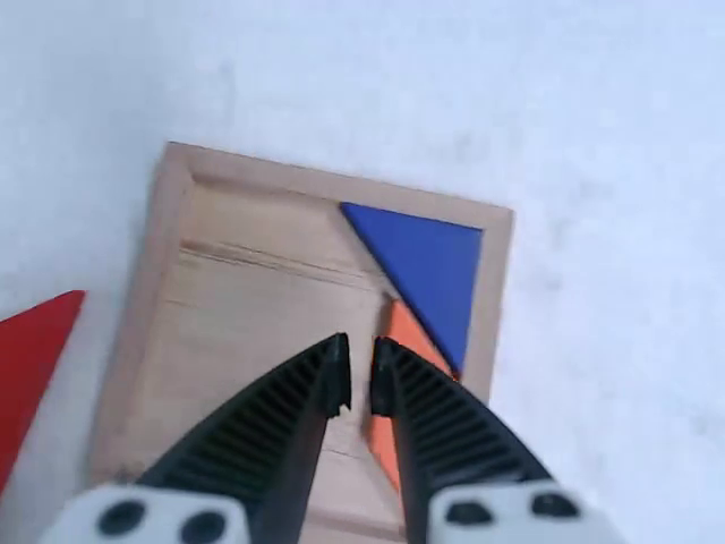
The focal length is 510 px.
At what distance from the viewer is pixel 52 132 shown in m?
0.174

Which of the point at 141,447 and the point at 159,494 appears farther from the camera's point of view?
the point at 141,447

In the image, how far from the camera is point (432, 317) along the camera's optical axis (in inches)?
6.57

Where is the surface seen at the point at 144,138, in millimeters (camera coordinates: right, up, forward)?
(-79, 46, 175)

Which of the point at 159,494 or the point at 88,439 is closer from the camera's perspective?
the point at 159,494

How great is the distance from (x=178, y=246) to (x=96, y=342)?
0.041m

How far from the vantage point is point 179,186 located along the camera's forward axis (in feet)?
0.566

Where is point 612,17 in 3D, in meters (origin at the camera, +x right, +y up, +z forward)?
(0.086, 0.093, 0.187)

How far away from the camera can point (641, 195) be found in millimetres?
180

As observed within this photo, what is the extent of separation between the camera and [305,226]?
6.79 inches

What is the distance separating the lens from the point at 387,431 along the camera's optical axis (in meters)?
0.164

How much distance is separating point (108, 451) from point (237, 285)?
0.065 metres

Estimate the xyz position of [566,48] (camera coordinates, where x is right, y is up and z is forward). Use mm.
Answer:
(69, 81, 185)

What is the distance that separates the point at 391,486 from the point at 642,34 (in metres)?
0.182

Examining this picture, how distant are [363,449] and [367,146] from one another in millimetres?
102

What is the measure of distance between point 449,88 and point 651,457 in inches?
5.61

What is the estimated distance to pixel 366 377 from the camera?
0.548 ft

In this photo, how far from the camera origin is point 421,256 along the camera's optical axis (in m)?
0.169

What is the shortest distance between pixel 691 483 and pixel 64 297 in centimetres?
21.5

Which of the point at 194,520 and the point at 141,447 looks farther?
the point at 141,447

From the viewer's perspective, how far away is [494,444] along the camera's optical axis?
0.088 meters
